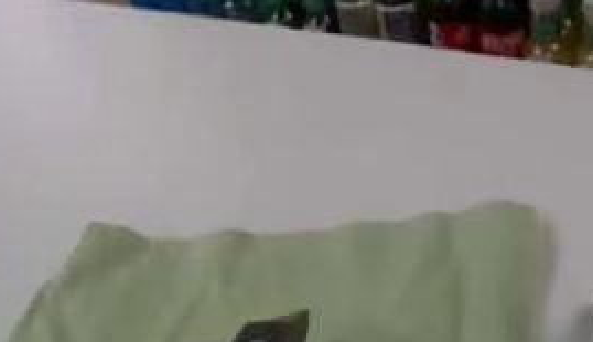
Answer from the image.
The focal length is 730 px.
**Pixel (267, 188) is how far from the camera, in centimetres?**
About 30.5cm from the camera.

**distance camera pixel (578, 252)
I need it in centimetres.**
23.5cm, roughly.

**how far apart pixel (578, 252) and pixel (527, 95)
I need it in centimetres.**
About 10.0cm apart.

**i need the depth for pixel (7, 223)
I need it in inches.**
Estimated at 13.0in.

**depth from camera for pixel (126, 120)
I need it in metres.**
Close to 0.376m.

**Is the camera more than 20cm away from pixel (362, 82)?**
Yes

